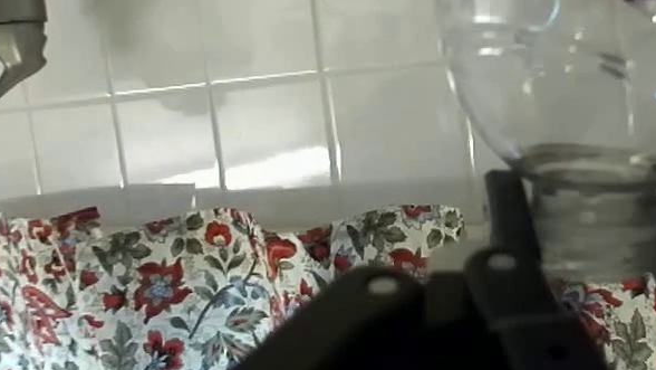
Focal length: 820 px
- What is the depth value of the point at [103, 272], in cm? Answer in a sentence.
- The camera is separated from the point at [103, 272] by 61.8 centimeters.
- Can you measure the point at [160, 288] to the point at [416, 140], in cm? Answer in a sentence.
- The distance from the point at [160, 288] to the point at [416, 140] is 22.4 centimeters.
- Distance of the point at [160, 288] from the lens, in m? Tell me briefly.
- The depth of the point at [160, 288] is 0.638 meters.
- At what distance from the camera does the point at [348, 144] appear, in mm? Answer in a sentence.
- The distance from the camera to the point at [348, 144] is 601 millimeters.
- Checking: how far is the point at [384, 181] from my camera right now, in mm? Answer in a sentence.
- The point at [384, 181] has a depth from the camera of 590 millimeters.
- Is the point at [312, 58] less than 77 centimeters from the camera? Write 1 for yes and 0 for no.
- 1
